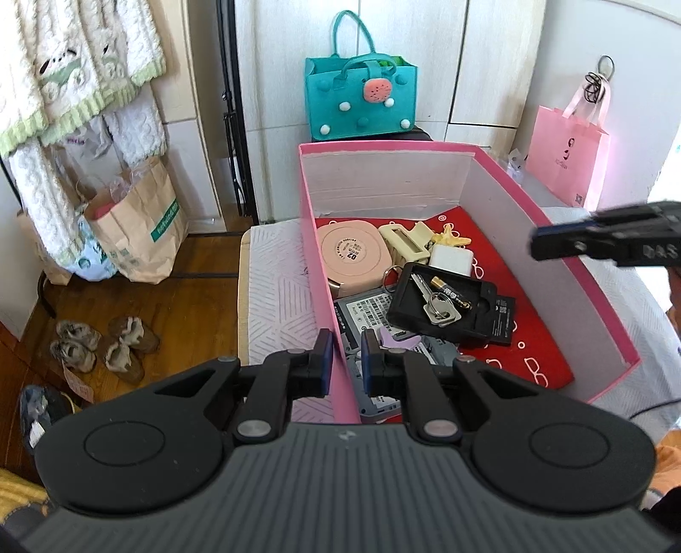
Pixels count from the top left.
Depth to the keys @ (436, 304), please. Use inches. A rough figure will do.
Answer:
10 in
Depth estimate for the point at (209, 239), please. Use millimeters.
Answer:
1317 mm
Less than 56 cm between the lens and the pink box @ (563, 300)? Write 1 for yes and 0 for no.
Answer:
1
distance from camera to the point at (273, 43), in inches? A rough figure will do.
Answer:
29 in
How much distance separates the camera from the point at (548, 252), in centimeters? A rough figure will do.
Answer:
17 cm
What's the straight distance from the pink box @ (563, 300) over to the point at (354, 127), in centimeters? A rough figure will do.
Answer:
73 cm
